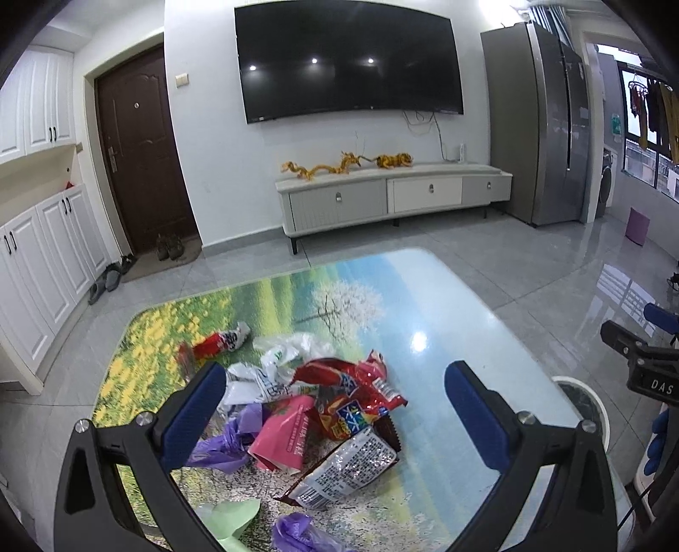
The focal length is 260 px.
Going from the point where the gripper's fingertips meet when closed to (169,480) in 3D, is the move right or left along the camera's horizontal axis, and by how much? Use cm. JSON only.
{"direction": "left", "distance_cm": 4.1}

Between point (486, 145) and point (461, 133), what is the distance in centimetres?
32.7

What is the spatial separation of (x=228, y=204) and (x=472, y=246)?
1.585 m

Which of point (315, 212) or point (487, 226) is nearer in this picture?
point (315, 212)

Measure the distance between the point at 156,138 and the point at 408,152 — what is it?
208.8 cm

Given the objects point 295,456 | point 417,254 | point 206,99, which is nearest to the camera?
point 295,456

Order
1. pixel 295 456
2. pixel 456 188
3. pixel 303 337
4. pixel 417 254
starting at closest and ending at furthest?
pixel 295 456, pixel 303 337, pixel 417 254, pixel 456 188

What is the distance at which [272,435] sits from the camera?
169 millimetres

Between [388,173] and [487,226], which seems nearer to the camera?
[388,173]

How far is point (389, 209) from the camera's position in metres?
1.572

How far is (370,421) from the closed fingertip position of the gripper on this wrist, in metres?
0.085

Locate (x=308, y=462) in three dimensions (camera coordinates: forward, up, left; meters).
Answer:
(0.182, -0.147, 0.023)

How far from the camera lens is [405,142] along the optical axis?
1.624m

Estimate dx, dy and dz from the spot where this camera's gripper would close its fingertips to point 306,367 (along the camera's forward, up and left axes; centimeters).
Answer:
(4.4, -2.2, 2.0)

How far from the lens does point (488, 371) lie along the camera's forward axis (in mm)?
237

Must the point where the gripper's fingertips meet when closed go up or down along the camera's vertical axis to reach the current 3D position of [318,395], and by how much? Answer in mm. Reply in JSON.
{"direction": "down", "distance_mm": 44}

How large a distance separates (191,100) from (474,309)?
5.868 ft

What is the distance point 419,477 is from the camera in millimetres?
164

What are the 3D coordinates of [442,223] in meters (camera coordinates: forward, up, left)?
(1.755, 0.459, -0.781)

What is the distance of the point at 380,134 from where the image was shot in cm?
156.0

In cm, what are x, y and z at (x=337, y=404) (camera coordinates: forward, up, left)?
(17.3, -8.4, -0.1)

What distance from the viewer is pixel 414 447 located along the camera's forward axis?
188mm

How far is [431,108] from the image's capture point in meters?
1.456

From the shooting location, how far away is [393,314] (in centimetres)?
33.5

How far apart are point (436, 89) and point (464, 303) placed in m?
1.853

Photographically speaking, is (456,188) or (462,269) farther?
(456,188)

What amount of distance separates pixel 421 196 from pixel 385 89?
780mm
